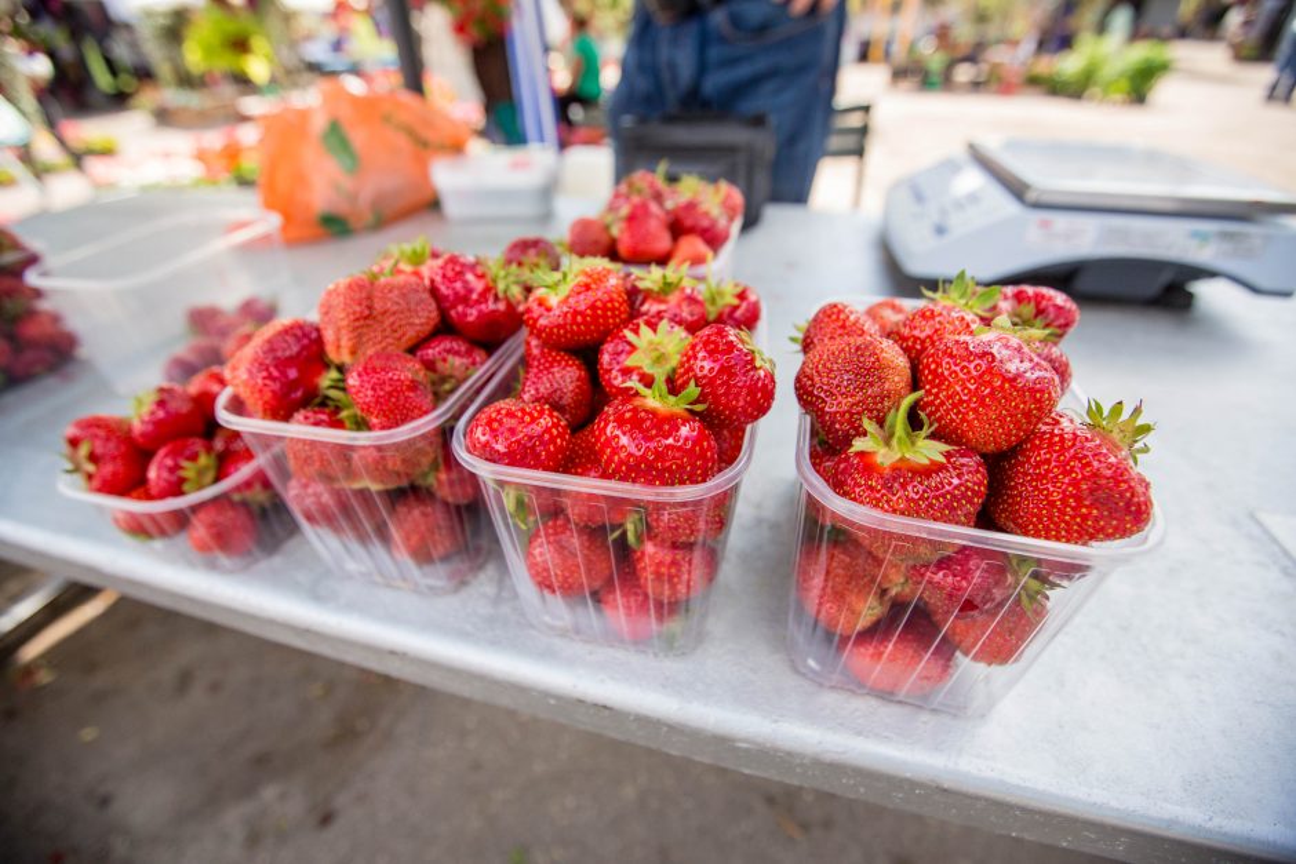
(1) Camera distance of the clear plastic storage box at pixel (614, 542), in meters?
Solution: About 0.293 meters
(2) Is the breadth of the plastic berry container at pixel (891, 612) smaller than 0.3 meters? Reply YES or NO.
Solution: YES
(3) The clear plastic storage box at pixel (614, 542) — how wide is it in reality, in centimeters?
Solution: About 11.3 centimeters
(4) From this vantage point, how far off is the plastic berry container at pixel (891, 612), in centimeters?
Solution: About 28.2 centimeters
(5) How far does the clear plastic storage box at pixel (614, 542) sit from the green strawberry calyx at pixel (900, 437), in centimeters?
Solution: About 11.7 centimeters
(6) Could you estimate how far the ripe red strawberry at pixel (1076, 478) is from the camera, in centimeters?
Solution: About 25.4 centimeters
